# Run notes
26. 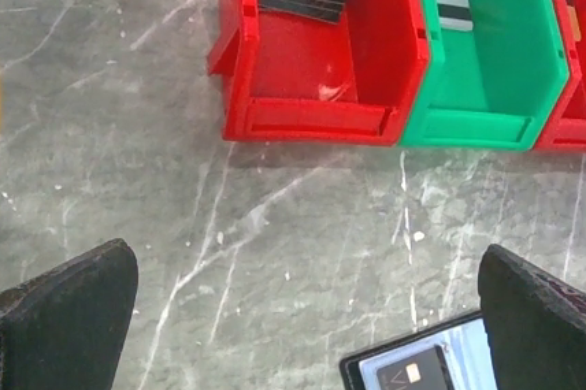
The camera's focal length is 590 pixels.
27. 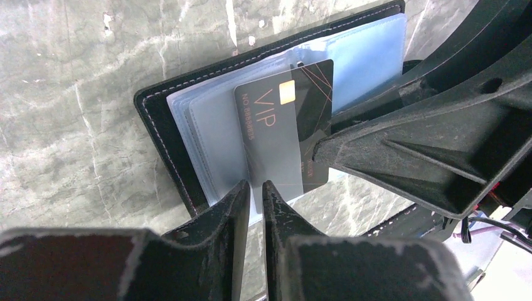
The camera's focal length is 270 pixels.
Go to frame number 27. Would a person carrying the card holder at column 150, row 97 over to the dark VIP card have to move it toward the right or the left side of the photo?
right
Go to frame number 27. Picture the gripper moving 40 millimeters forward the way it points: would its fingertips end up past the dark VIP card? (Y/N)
Y
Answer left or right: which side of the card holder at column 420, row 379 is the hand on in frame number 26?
left
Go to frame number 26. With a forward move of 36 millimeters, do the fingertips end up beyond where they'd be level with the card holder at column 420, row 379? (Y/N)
N
